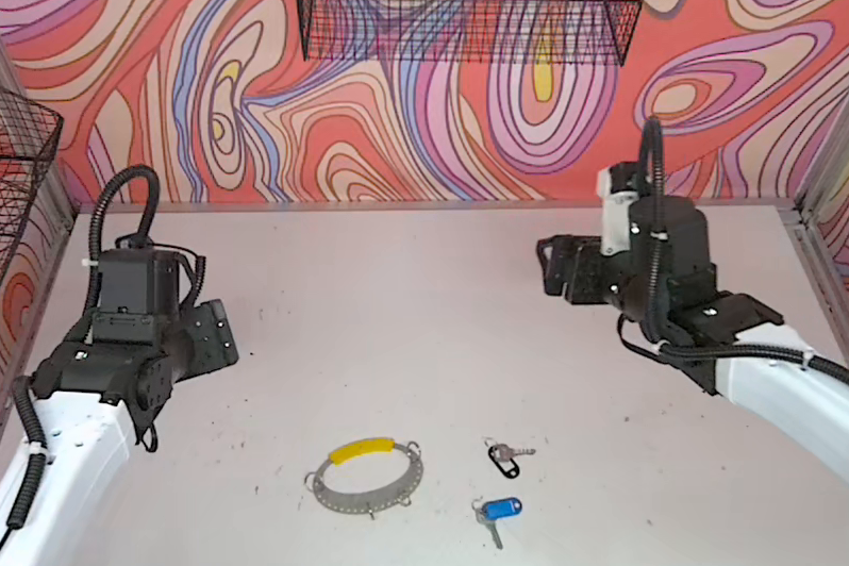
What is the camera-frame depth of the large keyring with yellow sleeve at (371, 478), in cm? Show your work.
Edge pixels: (318, 499), (424, 456)
Physical size ≈ 13.6 cm
Size in pixels = sqrt((424 - 318)^2 + (499 - 456)^2) = 114 px
Focal length ≈ 780 px
Distance from the camera = focal length * physical size / size in pixels = 780 * 13.6 / 114 = 93.1 cm
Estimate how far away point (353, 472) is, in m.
0.95
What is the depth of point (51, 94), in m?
1.11
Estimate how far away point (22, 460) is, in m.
0.50
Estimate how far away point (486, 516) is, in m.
0.91
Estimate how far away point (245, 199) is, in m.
1.28
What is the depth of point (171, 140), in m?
1.19
